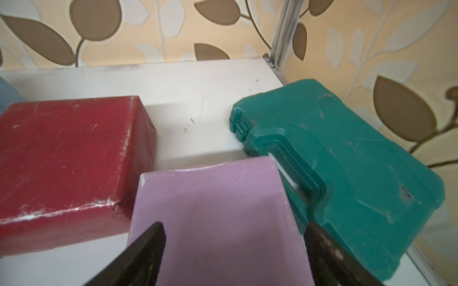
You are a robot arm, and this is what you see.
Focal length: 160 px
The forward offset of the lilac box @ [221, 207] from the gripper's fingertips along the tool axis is 3.7 cm.
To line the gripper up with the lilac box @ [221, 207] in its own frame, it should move 1.0 cm left and 2.3 cm down.
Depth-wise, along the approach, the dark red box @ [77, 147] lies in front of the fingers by 7.7 cm.
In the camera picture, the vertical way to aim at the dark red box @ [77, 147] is up.
